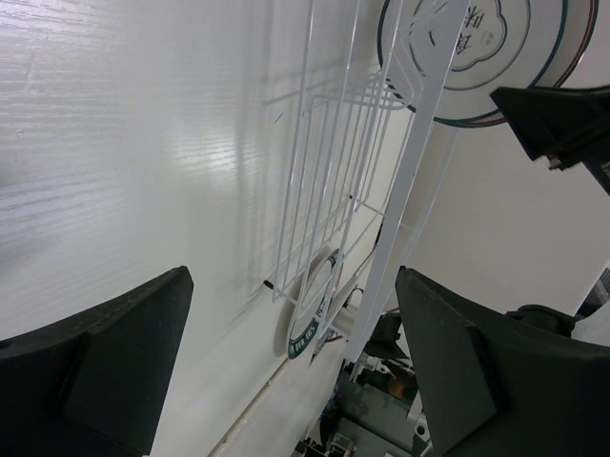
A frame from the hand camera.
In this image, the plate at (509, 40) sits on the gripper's right.
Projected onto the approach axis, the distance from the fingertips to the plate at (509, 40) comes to 30.6 centimetres.
